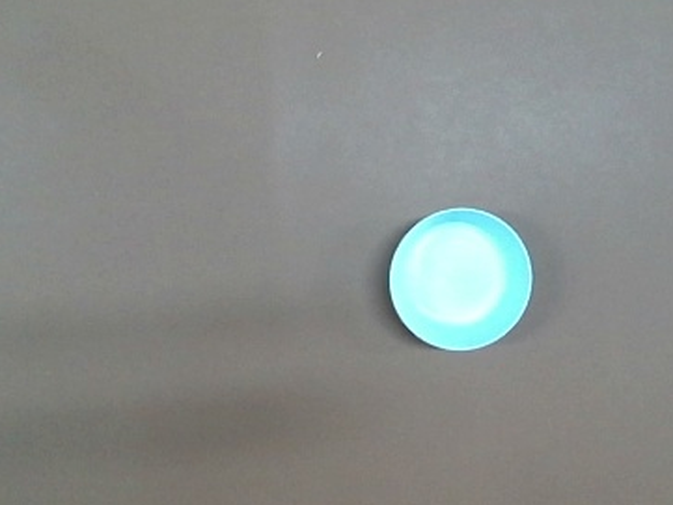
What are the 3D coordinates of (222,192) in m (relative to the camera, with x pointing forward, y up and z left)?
(0.649, 0.052, 0.099)

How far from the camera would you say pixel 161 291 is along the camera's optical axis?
25.94 inches

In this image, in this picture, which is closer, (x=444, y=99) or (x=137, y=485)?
(x=444, y=99)

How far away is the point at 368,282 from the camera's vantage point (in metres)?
0.649

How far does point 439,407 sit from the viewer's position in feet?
2.151

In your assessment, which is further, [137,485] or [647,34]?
[137,485]

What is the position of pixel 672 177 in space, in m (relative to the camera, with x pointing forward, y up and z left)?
(0.628, 0.067, -0.302)

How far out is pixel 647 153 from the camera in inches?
24.72

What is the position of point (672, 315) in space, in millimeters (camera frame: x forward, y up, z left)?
(638, -58, -308)

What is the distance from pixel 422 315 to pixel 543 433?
0.163m

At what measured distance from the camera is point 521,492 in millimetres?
658

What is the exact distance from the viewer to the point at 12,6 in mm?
645

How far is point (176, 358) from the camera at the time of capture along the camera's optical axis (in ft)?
2.176

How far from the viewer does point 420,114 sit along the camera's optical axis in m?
0.635

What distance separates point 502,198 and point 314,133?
176 millimetres

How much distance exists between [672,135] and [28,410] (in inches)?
24.91

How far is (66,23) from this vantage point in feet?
2.112

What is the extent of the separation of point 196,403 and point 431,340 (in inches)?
8.78

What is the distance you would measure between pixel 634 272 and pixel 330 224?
0.279 metres

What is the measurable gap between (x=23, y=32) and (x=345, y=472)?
481 millimetres

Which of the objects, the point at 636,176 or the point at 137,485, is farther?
the point at 137,485
